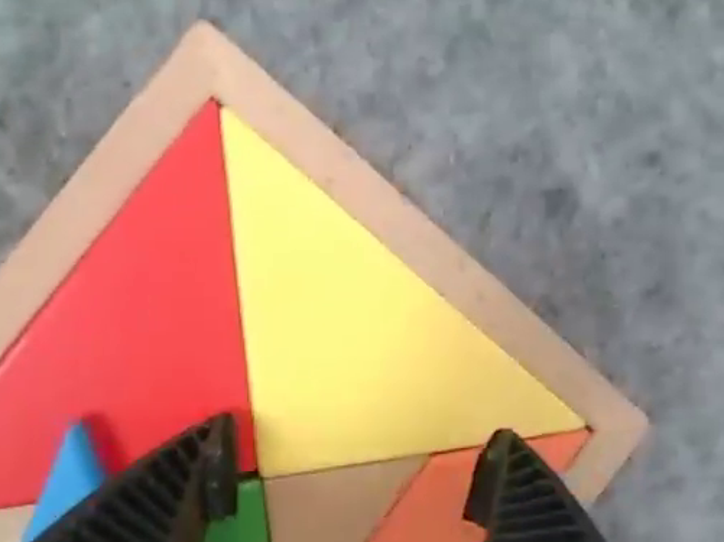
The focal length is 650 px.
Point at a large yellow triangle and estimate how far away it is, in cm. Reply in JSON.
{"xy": [351, 334], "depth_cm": 12.7}
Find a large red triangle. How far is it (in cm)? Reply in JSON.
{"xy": [122, 334], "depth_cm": 12.2}
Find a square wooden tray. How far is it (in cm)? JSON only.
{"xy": [104, 178], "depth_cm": 12.1}
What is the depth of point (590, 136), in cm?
13.9
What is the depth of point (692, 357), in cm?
14.8
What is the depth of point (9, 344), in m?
0.12
